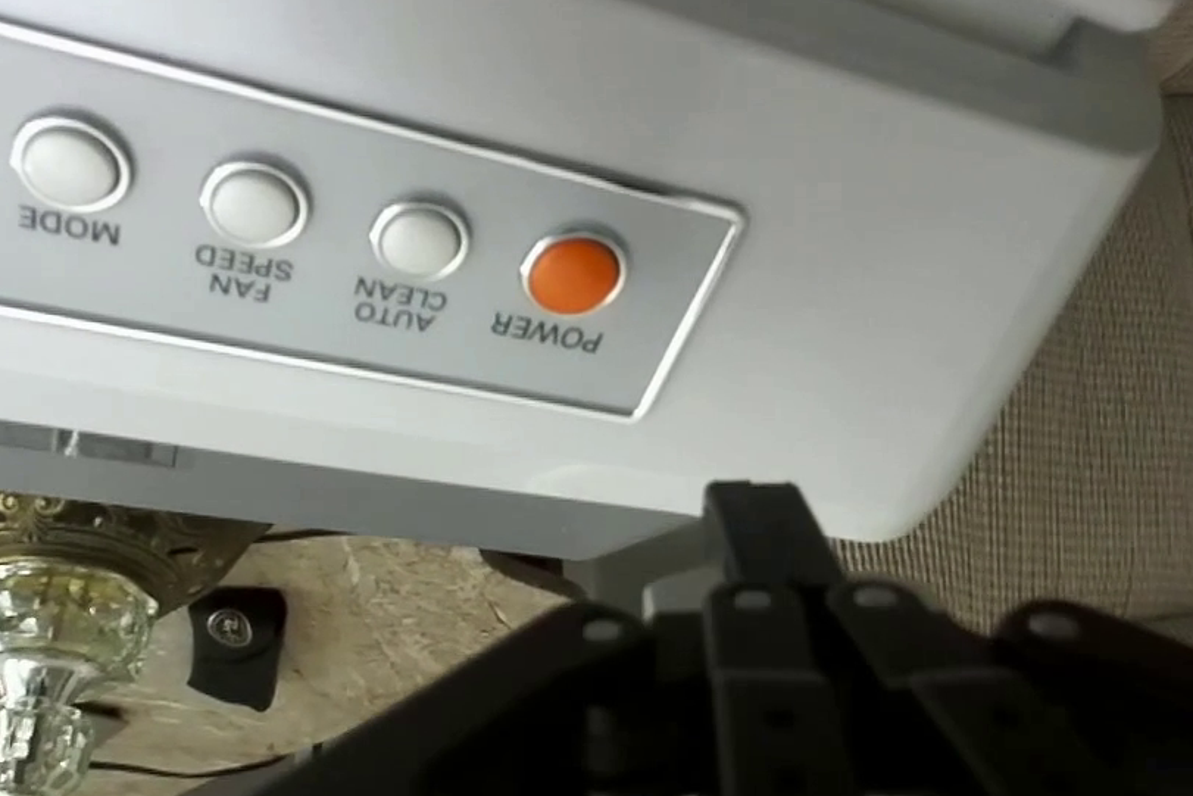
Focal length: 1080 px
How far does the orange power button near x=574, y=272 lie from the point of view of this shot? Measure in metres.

Its depth is about 0.178 metres.

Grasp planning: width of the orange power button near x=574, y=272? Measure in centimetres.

roughly 1.7 centimetres

